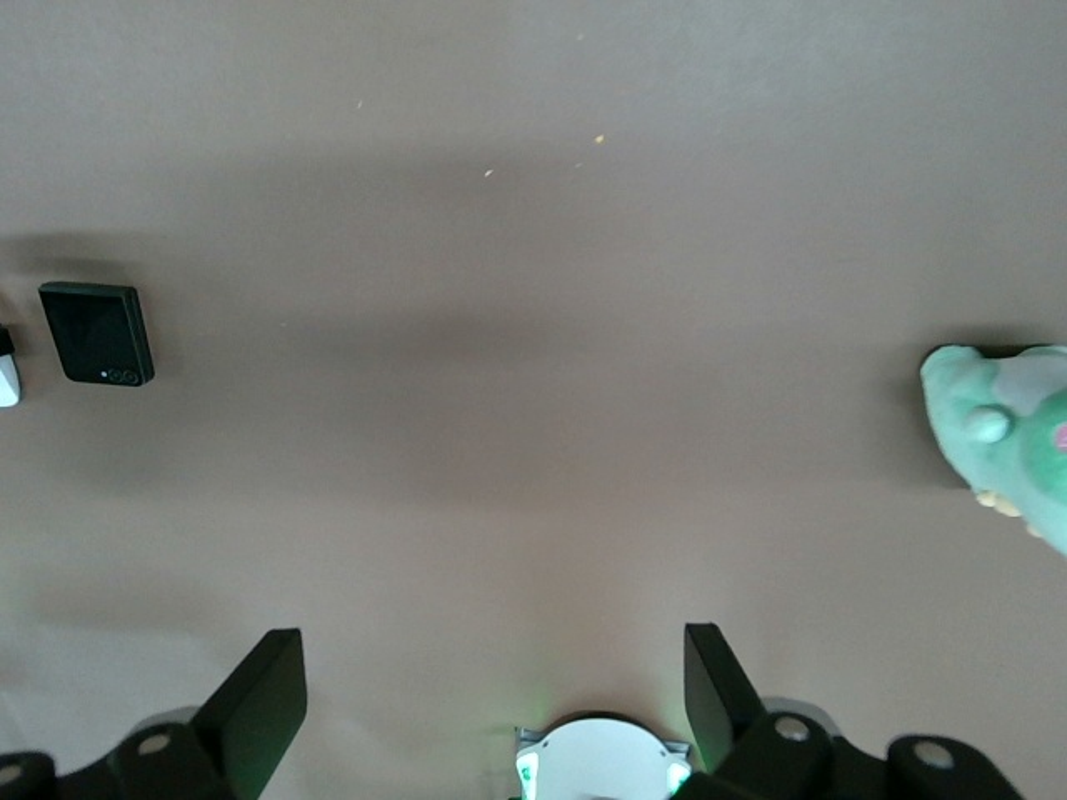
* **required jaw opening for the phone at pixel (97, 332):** 7.6 cm
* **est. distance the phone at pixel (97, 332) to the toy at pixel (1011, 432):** 66.7 cm
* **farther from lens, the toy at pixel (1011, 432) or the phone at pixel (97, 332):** the phone
